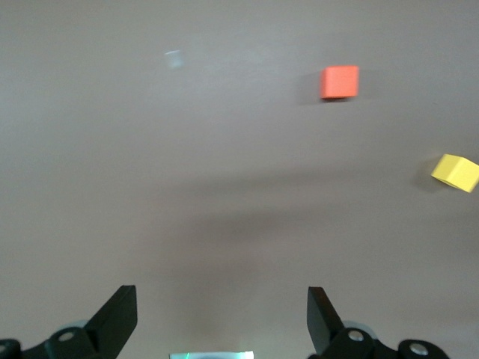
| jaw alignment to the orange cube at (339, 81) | Right by 0.173 m, up by 0.204 m |
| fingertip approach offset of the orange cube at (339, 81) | 0.338 m |
